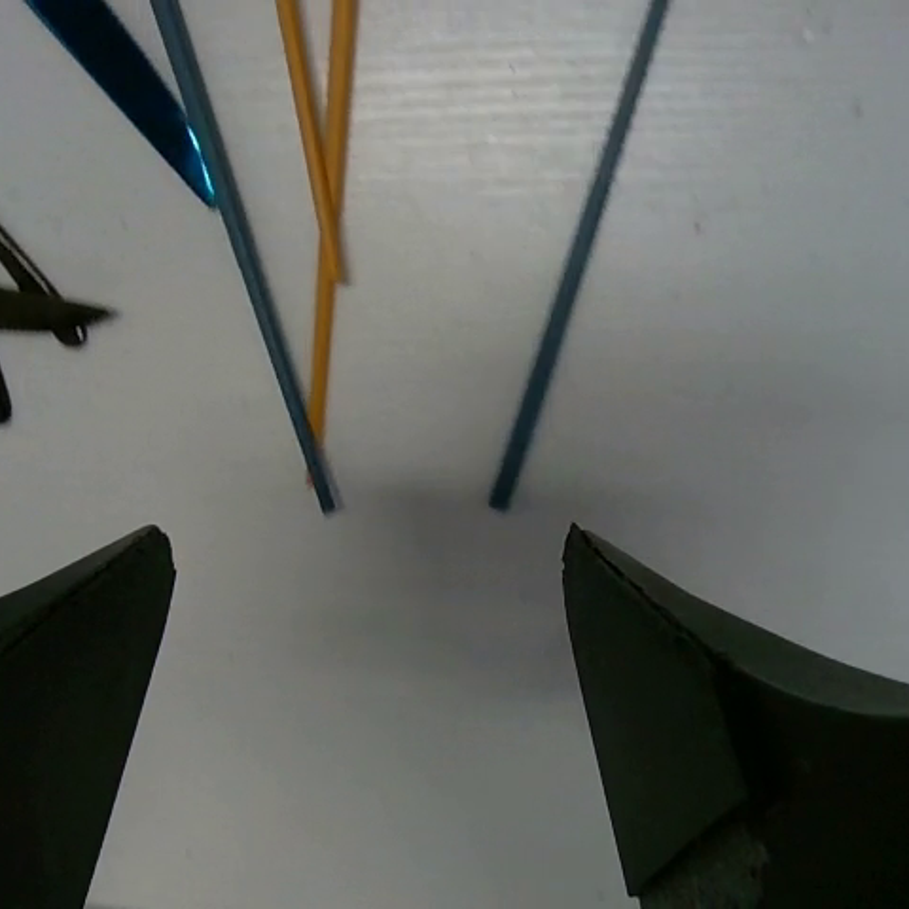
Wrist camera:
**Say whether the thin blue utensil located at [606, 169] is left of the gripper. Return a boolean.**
false

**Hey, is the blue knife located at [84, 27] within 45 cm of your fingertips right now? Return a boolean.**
true

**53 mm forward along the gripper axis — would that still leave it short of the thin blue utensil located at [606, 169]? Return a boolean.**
true

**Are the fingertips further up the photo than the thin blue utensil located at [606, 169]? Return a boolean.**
false

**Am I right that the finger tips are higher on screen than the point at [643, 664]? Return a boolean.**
true

